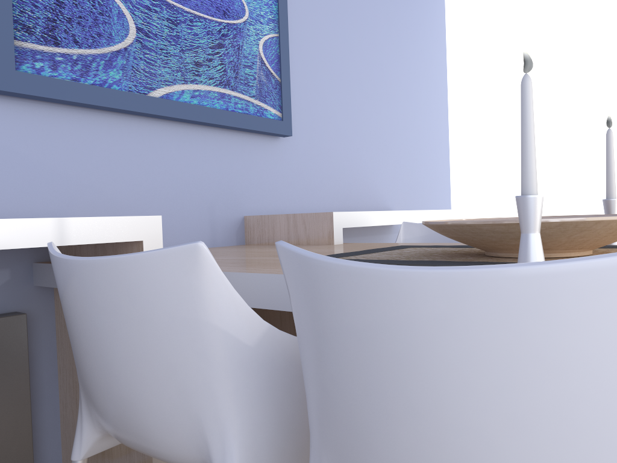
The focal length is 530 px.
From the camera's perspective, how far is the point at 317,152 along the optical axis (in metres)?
2.68

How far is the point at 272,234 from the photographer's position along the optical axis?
2167 millimetres

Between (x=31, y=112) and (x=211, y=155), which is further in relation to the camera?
(x=211, y=155)

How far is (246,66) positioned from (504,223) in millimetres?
1503

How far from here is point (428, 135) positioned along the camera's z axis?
145 inches

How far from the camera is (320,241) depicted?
202cm

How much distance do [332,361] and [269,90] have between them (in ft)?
6.15

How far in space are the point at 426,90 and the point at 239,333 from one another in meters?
3.22

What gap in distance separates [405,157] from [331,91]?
0.86m

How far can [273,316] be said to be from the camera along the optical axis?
218 cm

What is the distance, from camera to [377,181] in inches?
124

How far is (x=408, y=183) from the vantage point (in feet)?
11.3

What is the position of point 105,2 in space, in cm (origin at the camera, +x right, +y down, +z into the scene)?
(-64, -72, 169)

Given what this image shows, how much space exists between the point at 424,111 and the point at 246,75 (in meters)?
1.80

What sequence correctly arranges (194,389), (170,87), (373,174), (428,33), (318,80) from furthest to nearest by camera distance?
(428,33)
(373,174)
(318,80)
(170,87)
(194,389)

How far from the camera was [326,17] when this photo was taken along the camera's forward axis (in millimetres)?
2757

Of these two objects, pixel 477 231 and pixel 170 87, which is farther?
pixel 170 87

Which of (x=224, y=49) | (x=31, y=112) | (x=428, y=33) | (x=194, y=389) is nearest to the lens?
(x=194, y=389)

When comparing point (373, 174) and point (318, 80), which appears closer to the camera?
point (318, 80)

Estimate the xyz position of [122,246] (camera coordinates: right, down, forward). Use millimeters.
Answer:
(-484, 40, 1387)

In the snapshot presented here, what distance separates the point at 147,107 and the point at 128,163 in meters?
0.20

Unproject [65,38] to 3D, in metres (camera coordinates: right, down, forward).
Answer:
(-0.72, -0.57, 1.59)

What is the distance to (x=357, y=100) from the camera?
2.98 meters
